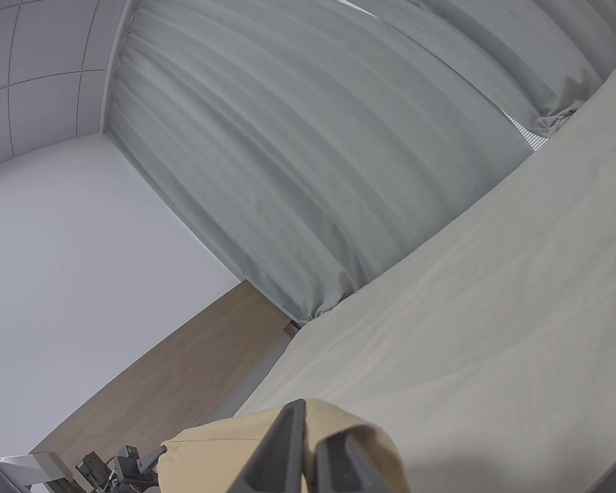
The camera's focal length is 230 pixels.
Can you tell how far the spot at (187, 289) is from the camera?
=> 125.2 cm
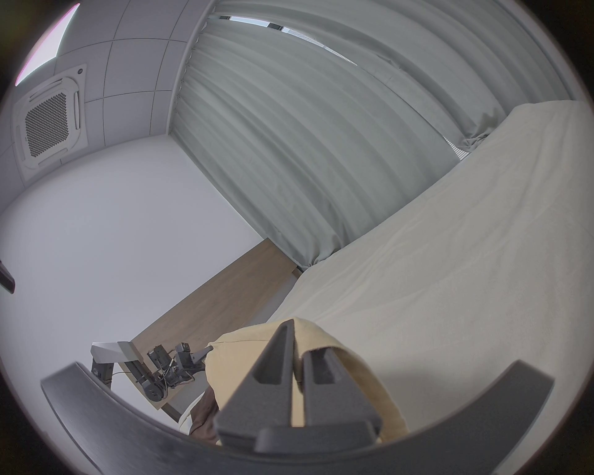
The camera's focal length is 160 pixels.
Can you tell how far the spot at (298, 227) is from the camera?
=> 131.4 cm
